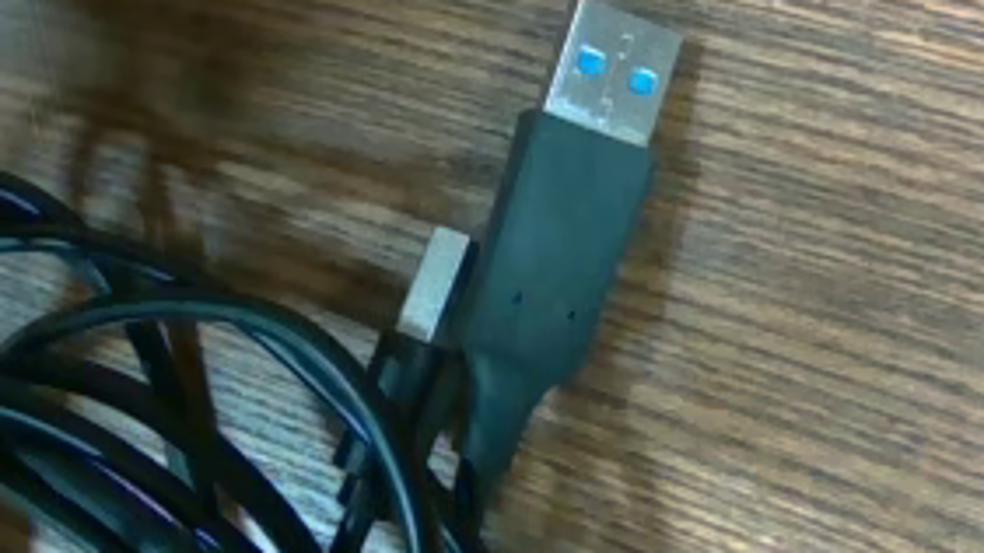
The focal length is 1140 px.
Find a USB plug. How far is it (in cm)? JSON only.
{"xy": [583, 166], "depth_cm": 11.6}
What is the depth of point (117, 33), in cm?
14.5
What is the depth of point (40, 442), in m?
0.116
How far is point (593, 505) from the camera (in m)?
0.131
